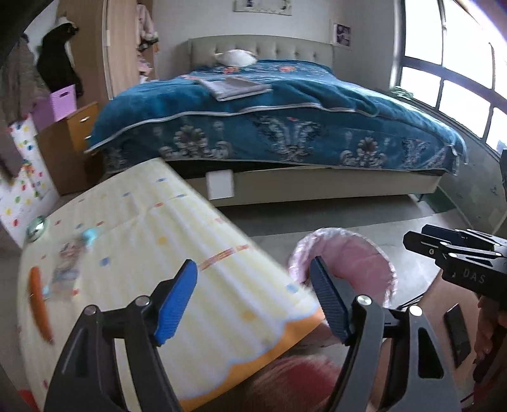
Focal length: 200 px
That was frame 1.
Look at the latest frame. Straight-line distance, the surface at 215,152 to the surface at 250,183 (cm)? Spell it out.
Eighteen centimetres.

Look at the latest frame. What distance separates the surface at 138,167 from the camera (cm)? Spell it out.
Forty-two centimetres.

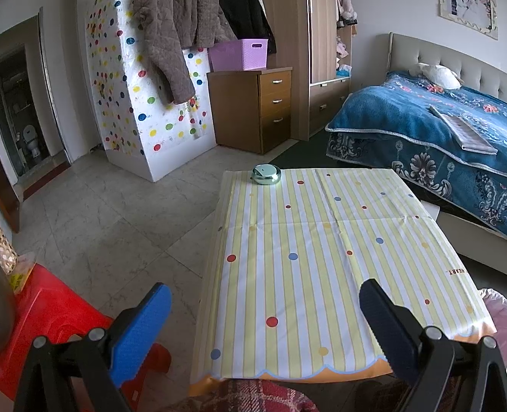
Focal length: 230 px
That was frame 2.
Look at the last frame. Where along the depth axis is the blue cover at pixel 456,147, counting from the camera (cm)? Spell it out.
Forty-seven centimetres.

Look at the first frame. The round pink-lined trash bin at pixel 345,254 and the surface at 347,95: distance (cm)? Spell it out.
Fifty centimetres.

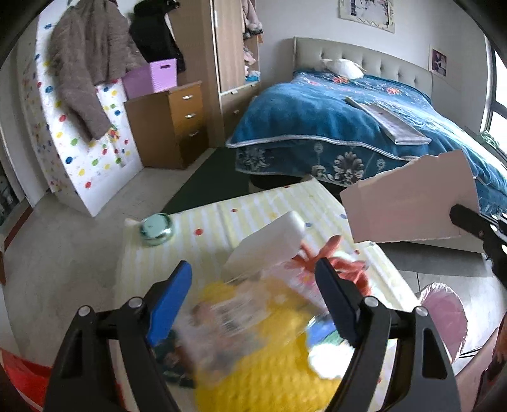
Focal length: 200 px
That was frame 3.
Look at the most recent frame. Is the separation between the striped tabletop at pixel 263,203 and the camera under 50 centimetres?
Yes.

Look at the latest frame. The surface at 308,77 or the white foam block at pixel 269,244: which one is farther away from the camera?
The surface at 308,77.

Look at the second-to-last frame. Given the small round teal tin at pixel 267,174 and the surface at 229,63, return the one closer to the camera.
The small round teal tin at pixel 267,174.

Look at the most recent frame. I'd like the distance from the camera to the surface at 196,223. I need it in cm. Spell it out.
Thirty-six centimetres.

